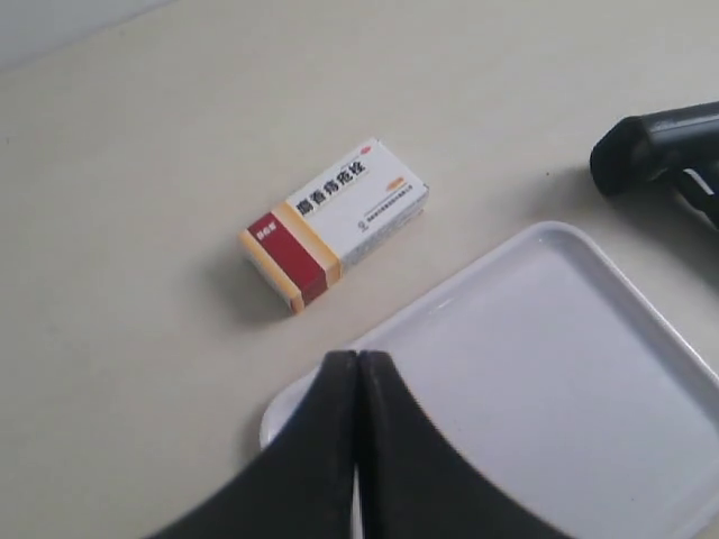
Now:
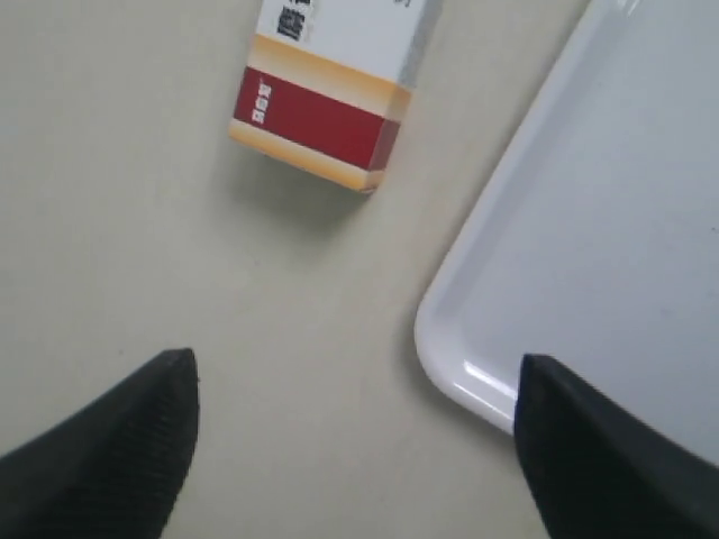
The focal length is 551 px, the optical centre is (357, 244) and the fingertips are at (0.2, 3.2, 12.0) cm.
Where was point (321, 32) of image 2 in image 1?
[316, 218]
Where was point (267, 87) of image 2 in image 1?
[274, 225]
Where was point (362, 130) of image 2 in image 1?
[309, 270]
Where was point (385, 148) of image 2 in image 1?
[315, 291]
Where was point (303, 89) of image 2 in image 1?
[292, 236]
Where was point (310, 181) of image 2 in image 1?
[258, 291]
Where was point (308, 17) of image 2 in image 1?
[314, 209]
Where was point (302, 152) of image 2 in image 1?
[272, 263]
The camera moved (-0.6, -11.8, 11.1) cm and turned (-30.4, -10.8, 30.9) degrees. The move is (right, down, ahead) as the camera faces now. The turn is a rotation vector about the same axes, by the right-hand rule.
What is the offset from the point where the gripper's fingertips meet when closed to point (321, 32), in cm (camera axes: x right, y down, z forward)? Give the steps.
Match in image 1: (316, 218)
Lens distortion: small
Corrected for the turn = (316, 218) rotated by (30.4, 10.8, -30.9) degrees = (322, -98)
Disparity in y = -98 - 32 = -130 px
Pixels from centre = -98 - 244 = -342 px
Depth = (focal length * move down - pixels from centre * move ahead) / disparity = (551 * (-11.8) - (-342) * 11.1) / (-130) = (-6501.8 - (-3796.2)) / (-130) = -2705.6 / (-130) = 20.8 cm
Right of the camera = (x - centre x) * depth / focal length = (321 - 357) * 20.8 / 551 = -1.4 cm
Down from the camera = (y - centre y) * depth / focal length = (32 - 244) * 20.8 / 551 = -8.0 cm
Offset = (right, down, depth) - fingertips = (-1.4, -8.0, 20.8) - (0.2, 3.2, 12.0) = (-1.6, -11.2, 8.8) cm
Between the fingers? no
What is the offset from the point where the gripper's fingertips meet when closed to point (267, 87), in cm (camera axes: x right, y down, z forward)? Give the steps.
Match in image 1: (274, 225)
Lens distortion: small
Corrected for the turn = (274, 225) rotated by (30.4, 10.8, -30.9) degrees = (287, -60)
Disparity in y = -60 - 87 = -147 px
Pixels from centre = -60 - 244 = -304 px
Depth = (focal length * move down - pixels from centre * move ahead) / disparity = (551 * (-11.8) - (-304) * 11.1) / (-147) = (-6501.8 - (-3374.4)) / (-147) = -3127.4 / (-147) = 21.3 cm
Right of the camera = (x - centre x) * depth / focal length = (267 - 357) * 21.3 / 551 = -3.5 cm
Down from the camera = (y - centre y) * depth / focal length = (87 - 244) * 21.3 / 551 = -6.1 cm
Offset = (right, down, depth) - fingertips = (-3.5, -6.1, 21.3) - (0.2, 3.2, 12.0) = (-3.7, -9.3, 9.3) cm
Between the fingers? no
